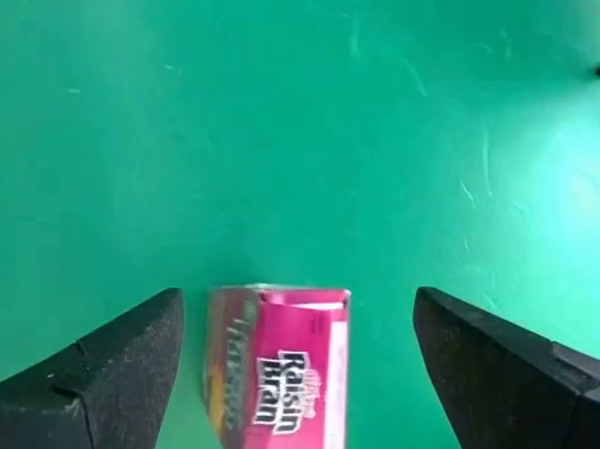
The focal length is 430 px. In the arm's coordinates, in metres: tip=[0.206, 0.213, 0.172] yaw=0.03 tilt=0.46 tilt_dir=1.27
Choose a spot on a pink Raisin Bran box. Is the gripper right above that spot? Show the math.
Pink Raisin Bran box: at (279, 325)
Spot straight below the gripper: (274, 296)
Offset right in the picture: about 0.002 m
Offset up in the picture: about -0.011 m
Picture right, in the arm's axes = (cos(yaw), sin(yaw)) = (cos(0.03), sin(0.03)) = (1.000, 0.030)
Picture up, in the arm's axes = (-sin(yaw), cos(yaw)) = (-0.030, 1.000)
Move = offset right * picture right + offset up * picture up = 0.002 * (1.000, 0.030) + (-0.011) * (-0.030, 1.000) = (0.002, -0.011) m
New position = tip + move = (0.206, 0.213) + (0.002, -0.011) = (0.208, 0.202) m
Distance to move = sqrt(0.002^2 + (-0.011)^2) = 0.011 m
Lined up (within 0.02 m)? 0.011 < 0.02, so yes
